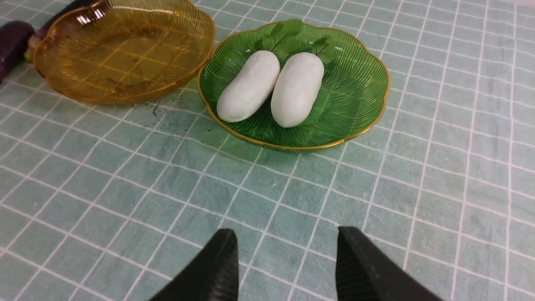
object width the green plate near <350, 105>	248 millimeters.
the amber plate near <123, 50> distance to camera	601 millimeters.
